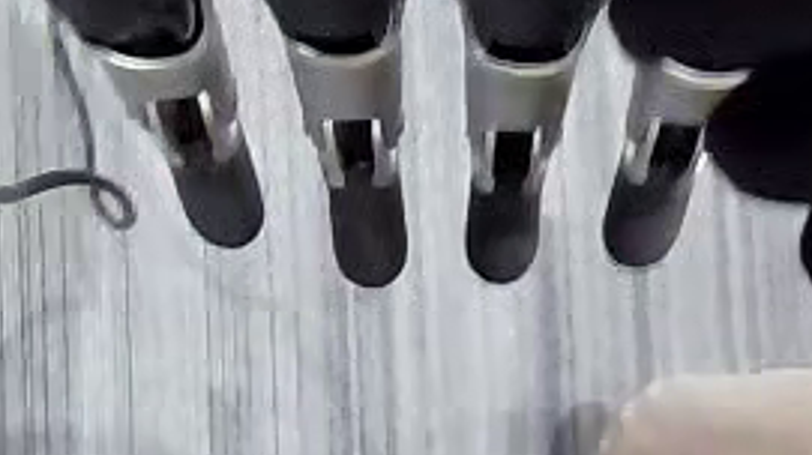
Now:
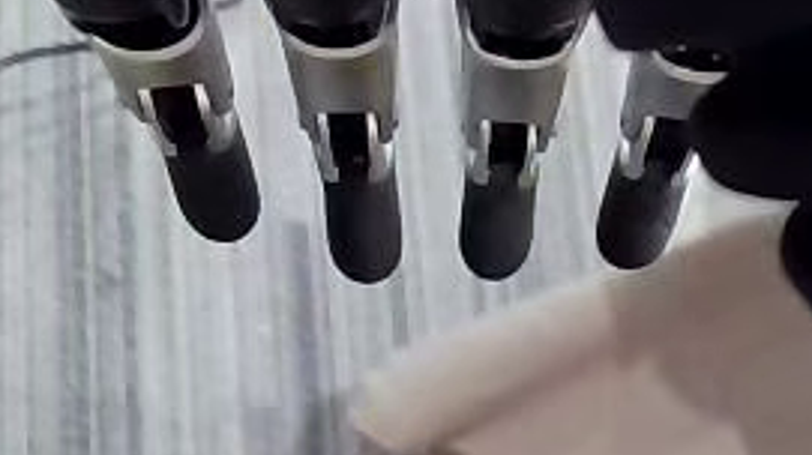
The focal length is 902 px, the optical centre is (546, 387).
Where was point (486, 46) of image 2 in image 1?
on the gripper
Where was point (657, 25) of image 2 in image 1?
on the gripper
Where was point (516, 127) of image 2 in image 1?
on the gripper
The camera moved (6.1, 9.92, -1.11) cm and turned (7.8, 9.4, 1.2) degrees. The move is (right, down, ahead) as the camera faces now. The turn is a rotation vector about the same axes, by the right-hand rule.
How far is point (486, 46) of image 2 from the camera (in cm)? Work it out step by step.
Same point in image 1: it moves with the camera, so can't triangulate
Depth ~ 14.3 cm
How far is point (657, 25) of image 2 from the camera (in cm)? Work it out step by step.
Same point in image 1: it moves with the camera, so can't triangulate
Depth ~ 6.9 cm
